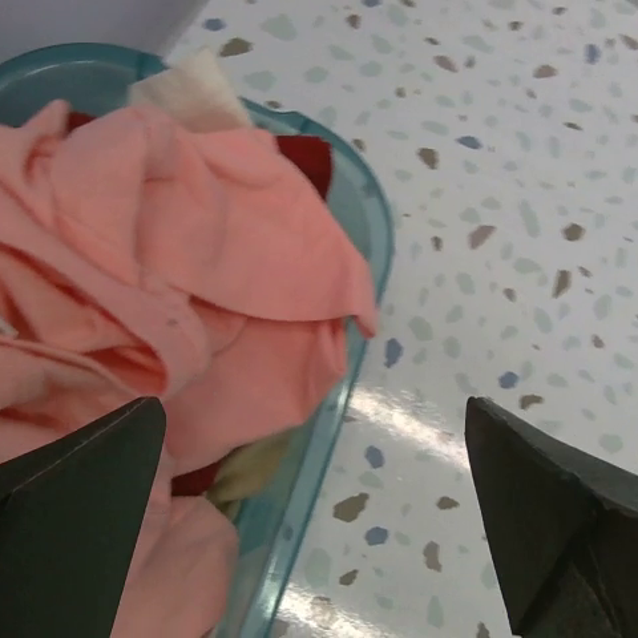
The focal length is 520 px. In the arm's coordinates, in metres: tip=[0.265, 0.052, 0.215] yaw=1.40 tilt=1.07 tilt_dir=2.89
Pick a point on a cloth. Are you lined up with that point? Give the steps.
Cloth: pixel (136, 245)
Going straight down, the gripper lands at: (287, 421)
Error right in the picture: about -0.068 m
Error up in the picture: about 0.069 m
Picture right, in the arm's axes = (cos(yaw), sin(yaw)) = (cos(1.40), sin(1.40)) = (0.170, 0.985)
Picture up, in the arm's axes = (-sin(yaw), cos(yaw)) = (-0.985, 0.170)
Move = error right * picture right + error up * picture up = -0.068 * (0.170, 0.985) + 0.069 * (-0.985, 0.170) = (-0.080, -0.055) m
New position = tip + move = (0.265, 0.052) + (-0.080, -0.055) = (0.185, -0.003) m
Length of the move = sqrt((-0.080)^2 + (-0.055)^2) = 0.097 m
Lined up (within 0.02 m)? 0.097 >= 0.02, so no
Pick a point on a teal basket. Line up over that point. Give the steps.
Teal basket: pixel (91, 76)
Going straight down, the gripper lands at: (287, 421)
Error right in the picture: about -0.118 m
Error up in the picture: about 0.195 m
Picture right, in the arm's axes = (cos(yaw), sin(yaw)) = (cos(1.40), sin(1.40)) = (0.170, 0.985)
Picture up, in the arm's axes = (-sin(yaw), cos(yaw)) = (-0.985, 0.170)
Move = error right * picture right + error up * picture up = -0.118 * (0.170, 0.985) + 0.195 * (-0.985, 0.170) = (-0.212, -0.083) m
New position = tip + move = (0.265, 0.052) + (-0.212, -0.083) = (0.053, -0.031) m
Length of the move = sqrt((-0.212)^2 + (-0.083)^2) = 0.228 m
Lined up before the move (within 0.02 m)? 0.228 >= 0.02, so no
